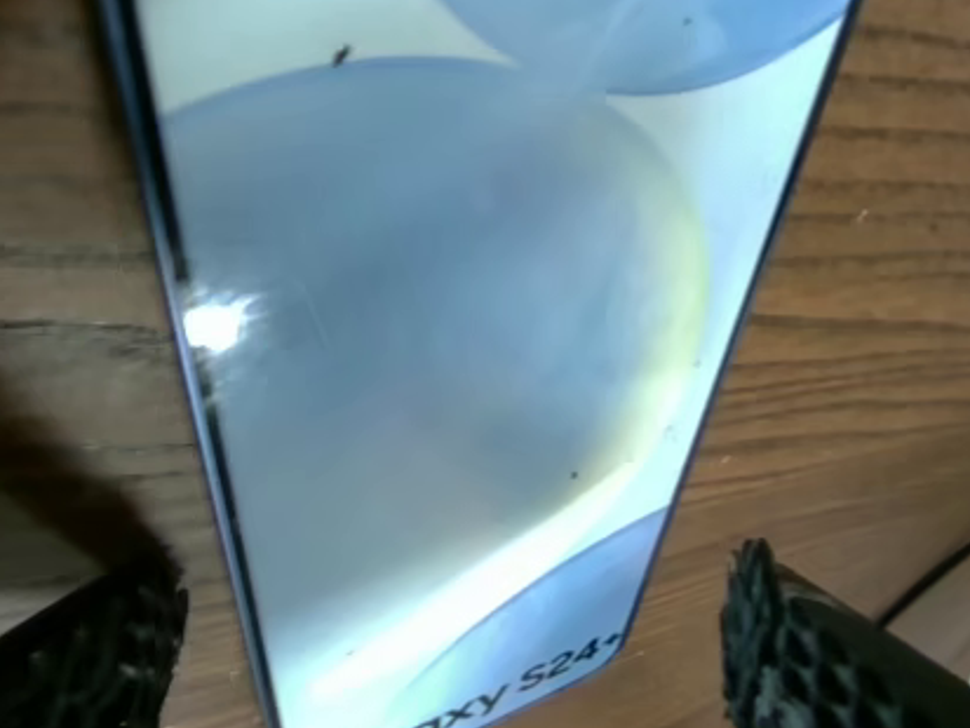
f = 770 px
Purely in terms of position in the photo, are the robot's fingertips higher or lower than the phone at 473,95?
lower
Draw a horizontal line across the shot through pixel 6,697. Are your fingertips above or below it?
above
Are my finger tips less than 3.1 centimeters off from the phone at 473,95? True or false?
false
